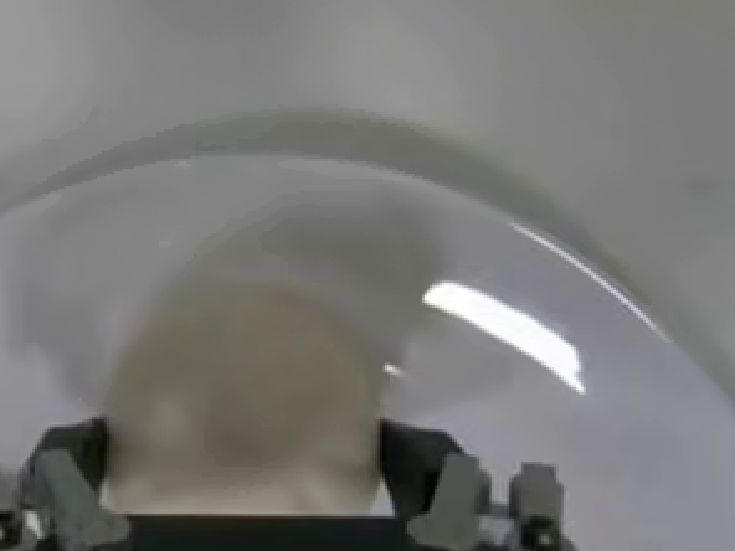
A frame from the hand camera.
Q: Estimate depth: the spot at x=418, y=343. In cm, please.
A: I'd say 24 cm.
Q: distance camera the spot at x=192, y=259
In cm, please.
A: It's 23 cm away.
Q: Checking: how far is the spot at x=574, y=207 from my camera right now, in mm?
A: Depth: 275 mm.
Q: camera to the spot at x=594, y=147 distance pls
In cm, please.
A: Maybe 28 cm.
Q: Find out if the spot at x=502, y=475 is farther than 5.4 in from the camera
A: yep
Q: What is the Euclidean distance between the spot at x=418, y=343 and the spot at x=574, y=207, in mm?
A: approx 71 mm
